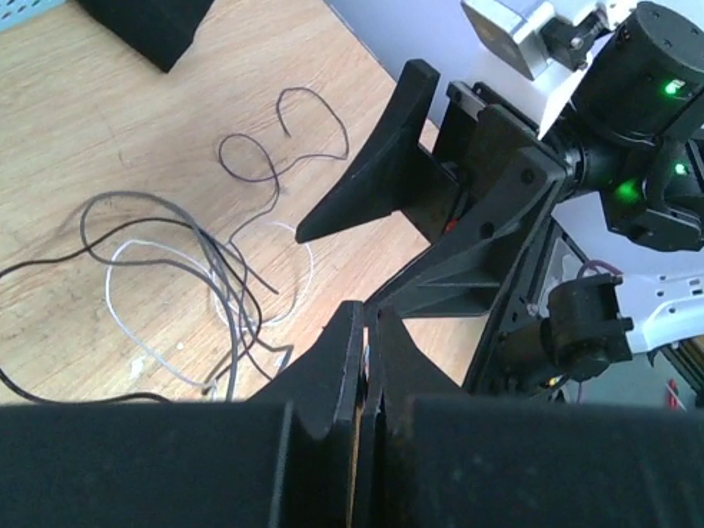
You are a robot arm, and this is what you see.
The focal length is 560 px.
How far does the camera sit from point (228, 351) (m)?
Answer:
In camera coordinates, point (228, 351) has a depth of 0.437m.
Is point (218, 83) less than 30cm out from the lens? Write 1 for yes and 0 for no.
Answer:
0
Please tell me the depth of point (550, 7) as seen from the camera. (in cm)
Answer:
From the viewpoint of this photo, point (550, 7) is 23.8cm away.
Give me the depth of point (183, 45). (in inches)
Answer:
The estimated depth of point (183, 45) from the camera is 20.2in.
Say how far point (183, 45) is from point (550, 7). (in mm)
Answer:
A string stretched from point (183, 45) to point (550, 7) would measure 376mm.
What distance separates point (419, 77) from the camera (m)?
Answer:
The depth of point (419, 77) is 0.308m.
